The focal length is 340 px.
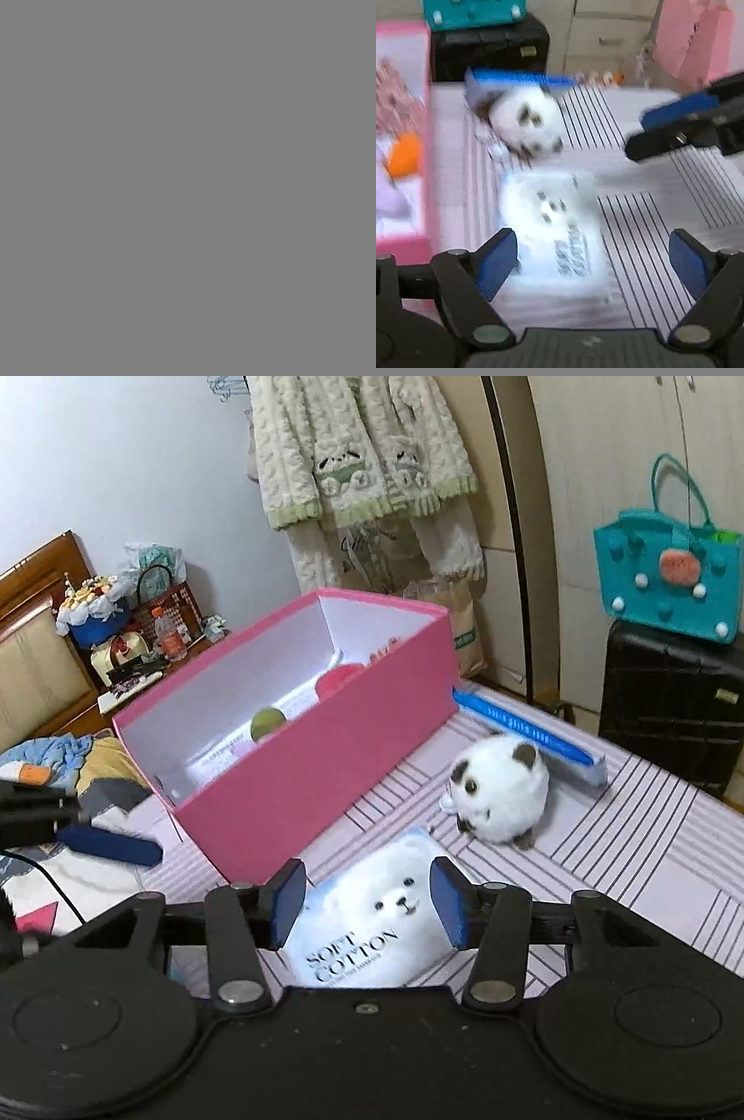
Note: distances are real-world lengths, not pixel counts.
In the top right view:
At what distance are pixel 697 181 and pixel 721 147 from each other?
263mm

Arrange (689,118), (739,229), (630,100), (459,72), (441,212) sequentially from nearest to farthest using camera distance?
(689,118) < (441,212) < (739,229) < (630,100) < (459,72)

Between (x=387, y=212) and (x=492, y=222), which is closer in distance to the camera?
(x=387, y=212)

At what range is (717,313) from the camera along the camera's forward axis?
0.067m

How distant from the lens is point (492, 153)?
37.6 centimetres

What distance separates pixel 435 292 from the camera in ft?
0.292

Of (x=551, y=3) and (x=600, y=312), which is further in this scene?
(x=551, y=3)

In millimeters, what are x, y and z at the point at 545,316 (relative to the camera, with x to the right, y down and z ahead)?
(-13, 108, 267)

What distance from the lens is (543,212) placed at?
31.7 centimetres

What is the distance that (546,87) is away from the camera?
14.48 inches

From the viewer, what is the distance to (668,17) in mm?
1017

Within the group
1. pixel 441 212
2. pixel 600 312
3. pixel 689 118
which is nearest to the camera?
pixel 689 118

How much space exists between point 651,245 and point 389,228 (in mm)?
253

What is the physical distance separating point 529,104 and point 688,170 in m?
0.220

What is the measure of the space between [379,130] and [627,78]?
116.8 centimetres

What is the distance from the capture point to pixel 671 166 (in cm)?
42.0

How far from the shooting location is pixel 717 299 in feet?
0.240

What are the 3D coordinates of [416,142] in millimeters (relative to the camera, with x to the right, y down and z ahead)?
(-147, -40, 329)

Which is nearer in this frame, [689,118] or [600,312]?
[689,118]

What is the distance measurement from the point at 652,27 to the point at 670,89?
0.299 metres

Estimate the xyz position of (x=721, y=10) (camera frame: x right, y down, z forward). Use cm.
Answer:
(45.4, -48.7, 80.7)

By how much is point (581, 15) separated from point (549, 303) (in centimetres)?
114.3

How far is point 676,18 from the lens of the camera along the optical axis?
3.238ft
